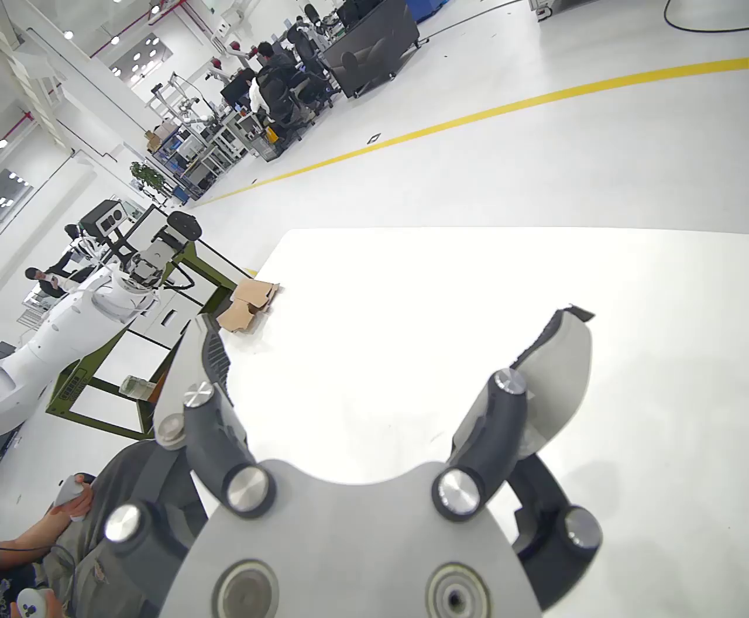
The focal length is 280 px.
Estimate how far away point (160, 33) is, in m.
4.77
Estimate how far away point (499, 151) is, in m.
1.49
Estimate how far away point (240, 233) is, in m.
2.77
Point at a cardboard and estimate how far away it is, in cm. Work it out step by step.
Pixel: (253, 295)
Edge pixels: (232, 331), (261, 281)
Span in pixels = √((261 − 232)² + (331 − 281)²) = 58 px
Real span ≈ 14.1 cm
Distance = focal length × real span / span in pixels = 280 × 14.1 / 58 = 68.1 cm
